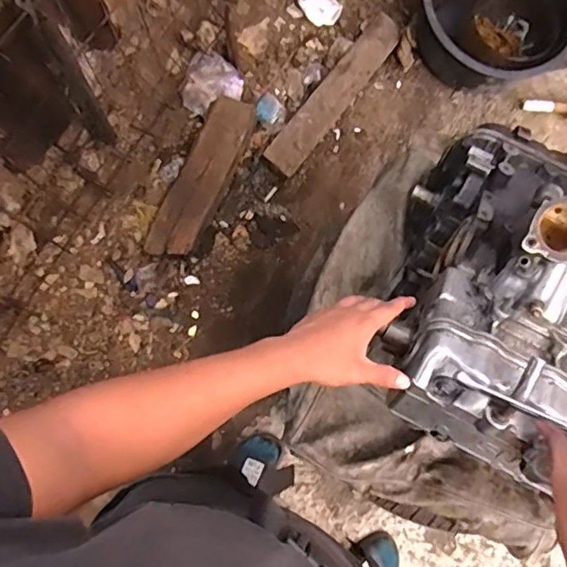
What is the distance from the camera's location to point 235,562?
320mm

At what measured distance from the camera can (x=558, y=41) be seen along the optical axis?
1.463 meters

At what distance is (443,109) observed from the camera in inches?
61.55

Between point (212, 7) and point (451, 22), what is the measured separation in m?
0.672

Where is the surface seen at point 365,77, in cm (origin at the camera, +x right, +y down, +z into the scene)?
(22.6, -56.3, 153.8)

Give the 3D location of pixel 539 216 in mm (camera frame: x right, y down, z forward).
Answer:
(253, -66, 556)

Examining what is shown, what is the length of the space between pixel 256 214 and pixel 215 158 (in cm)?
18.1

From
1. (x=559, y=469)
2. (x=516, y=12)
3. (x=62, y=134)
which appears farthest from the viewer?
(x=516, y=12)

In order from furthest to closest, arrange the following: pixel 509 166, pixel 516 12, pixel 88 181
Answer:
pixel 516 12, pixel 88 181, pixel 509 166

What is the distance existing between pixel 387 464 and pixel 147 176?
972 millimetres

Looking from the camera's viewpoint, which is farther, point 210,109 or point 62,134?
point 210,109

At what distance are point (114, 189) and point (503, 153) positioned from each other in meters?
0.974

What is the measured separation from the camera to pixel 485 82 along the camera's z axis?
151.2 centimetres

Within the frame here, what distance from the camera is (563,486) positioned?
418 mm

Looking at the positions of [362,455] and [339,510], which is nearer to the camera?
[362,455]

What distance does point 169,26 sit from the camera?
54.19 inches

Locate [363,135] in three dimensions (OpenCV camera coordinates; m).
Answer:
(0.218, -0.402, 1.529)

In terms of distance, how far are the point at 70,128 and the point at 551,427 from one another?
1135 mm

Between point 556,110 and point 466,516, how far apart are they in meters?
1.250

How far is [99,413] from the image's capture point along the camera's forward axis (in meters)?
0.404

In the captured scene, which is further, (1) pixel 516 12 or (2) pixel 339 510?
(1) pixel 516 12

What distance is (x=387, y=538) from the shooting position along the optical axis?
1.237 meters

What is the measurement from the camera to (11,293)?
1.287 metres
